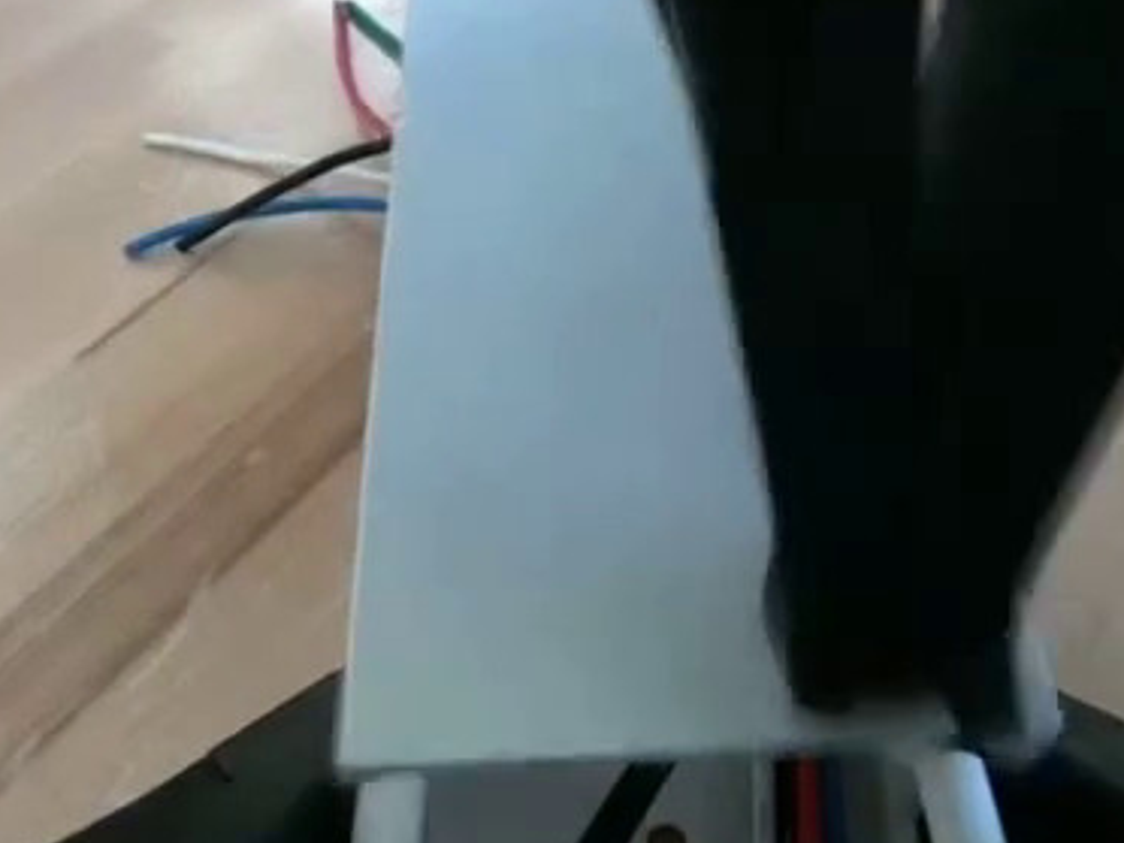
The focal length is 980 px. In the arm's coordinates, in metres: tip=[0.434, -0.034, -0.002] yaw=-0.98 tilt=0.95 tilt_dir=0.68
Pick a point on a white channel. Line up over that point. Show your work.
White channel: at (548, 415)
Going straight down, the gripper lands at: (672, 678)
Gap right in the image ≈ -0.009 m
Gap up in the image ≈ 0.010 m
Image right, in the arm's axes = (cos(yaw), sin(yaw)) = (cos(-0.98), sin(-0.98)) = (0.557, -0.830)
Image up, in the arm's axes = (-sin(yaw), cos(yaw)) = (0.830, 0.557)
Move = gap right · image right + gap up · image up = -0.009 · (0.557, -0.830) + 0.010 · (0.830, 0.557) = (0.003, 0.013) m
Goal = tip + move = (0.434, -0.034) + (0.003, 0.013) = (0.437, -0.021) m
Length of the move = √(0.003² + 0.013²) = 0.013 m
Lined up before the move (within 0.02 m)? 0.013 < 0.02, so yes
